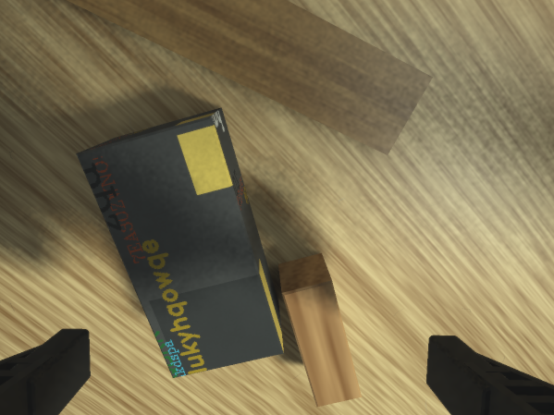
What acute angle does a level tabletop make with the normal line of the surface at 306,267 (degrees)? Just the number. 0
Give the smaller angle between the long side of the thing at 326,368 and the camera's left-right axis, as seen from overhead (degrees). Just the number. 75
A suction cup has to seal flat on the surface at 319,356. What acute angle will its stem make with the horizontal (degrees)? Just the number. 90
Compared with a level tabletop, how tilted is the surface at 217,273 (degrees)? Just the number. 0
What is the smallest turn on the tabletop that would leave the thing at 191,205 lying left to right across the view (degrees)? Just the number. 76
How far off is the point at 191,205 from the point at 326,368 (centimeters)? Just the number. 9.3
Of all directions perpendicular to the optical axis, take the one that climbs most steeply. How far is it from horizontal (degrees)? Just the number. 19
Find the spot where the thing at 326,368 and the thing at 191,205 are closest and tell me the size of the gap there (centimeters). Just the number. 0.5
